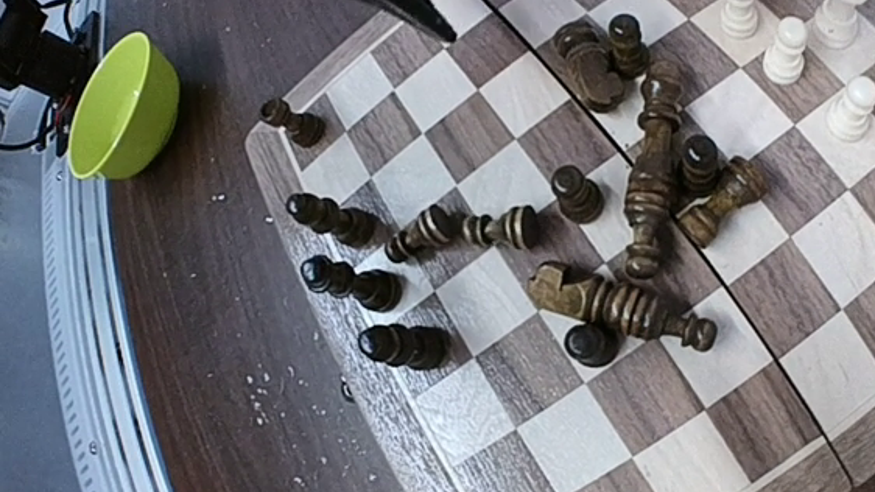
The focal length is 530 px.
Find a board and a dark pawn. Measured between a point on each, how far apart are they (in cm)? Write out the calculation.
Board: at (531, 458), depth ≈ 18.1 cm
Dark pawn: at (421, 347), depth ≈ 18.7 cm
Difference in the image plane ≈ 5.6 cm
Depth difference = 18.7 - 18.1 = 0.6 cm
Straight-line distance = √(difference in the image plane² + depth difference²) = √(5.6² + 0.6²) = 5.6 cm
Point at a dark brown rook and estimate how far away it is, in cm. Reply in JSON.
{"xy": [302, 126], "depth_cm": 23.0}
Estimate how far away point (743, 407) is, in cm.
16.0
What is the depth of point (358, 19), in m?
0.28
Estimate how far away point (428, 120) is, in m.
0.22
